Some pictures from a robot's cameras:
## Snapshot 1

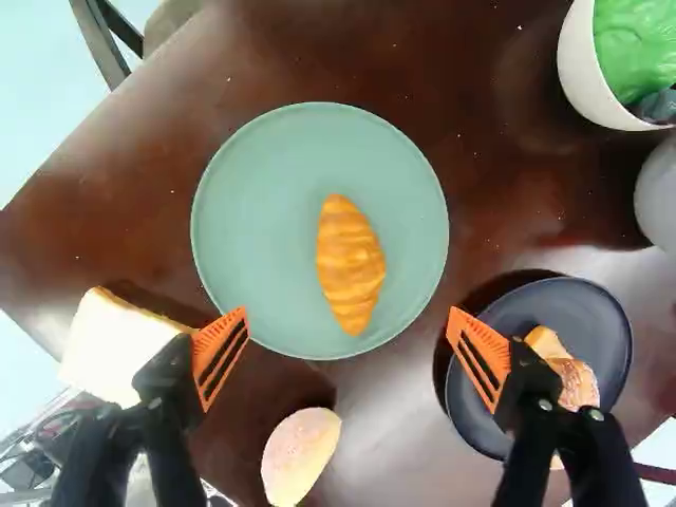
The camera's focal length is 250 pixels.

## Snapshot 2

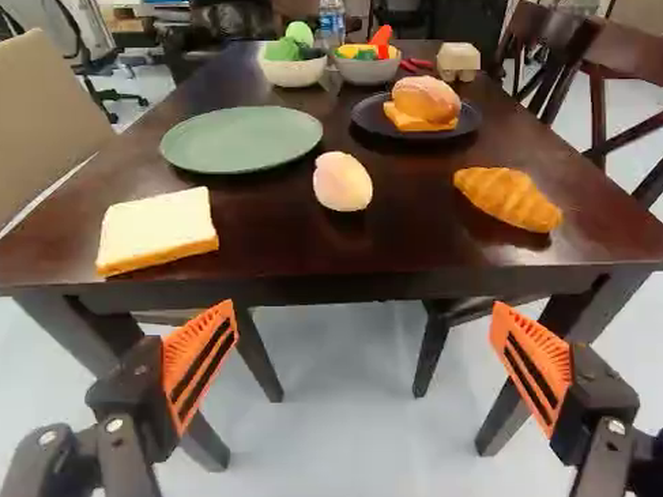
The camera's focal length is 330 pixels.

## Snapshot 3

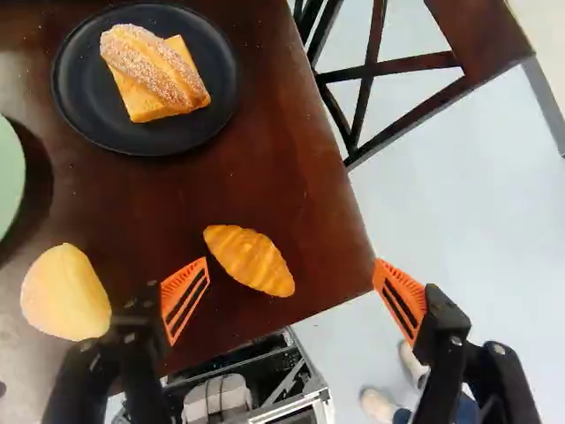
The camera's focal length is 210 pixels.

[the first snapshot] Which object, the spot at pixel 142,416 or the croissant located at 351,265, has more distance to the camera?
croissant located at 351,265
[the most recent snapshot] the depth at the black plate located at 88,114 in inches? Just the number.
10.9
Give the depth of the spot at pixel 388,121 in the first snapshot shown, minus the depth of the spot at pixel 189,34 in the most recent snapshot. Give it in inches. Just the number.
-2.8
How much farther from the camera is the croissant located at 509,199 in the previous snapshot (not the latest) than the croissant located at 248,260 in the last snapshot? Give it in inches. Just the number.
3.6
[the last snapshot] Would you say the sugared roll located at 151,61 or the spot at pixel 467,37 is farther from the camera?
spot at pixel 467,37
